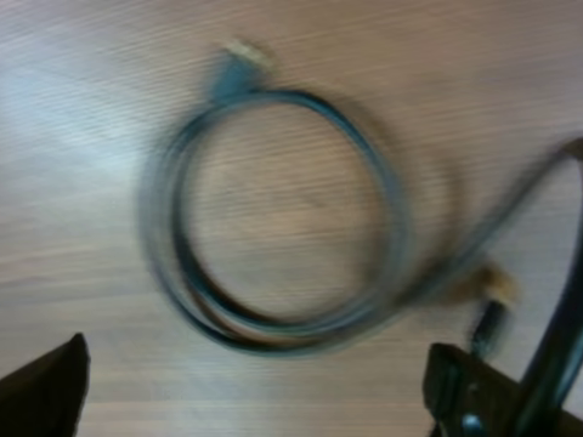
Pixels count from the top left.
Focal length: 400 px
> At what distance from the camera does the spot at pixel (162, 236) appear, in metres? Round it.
0.18 metres
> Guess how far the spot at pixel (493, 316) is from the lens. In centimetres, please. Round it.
18 centimetres
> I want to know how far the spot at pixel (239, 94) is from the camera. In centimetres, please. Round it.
16 centimetres
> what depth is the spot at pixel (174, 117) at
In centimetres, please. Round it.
17 centimetres
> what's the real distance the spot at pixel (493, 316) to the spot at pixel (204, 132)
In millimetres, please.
147 millimetres
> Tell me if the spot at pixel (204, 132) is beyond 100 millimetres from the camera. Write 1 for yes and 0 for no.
1
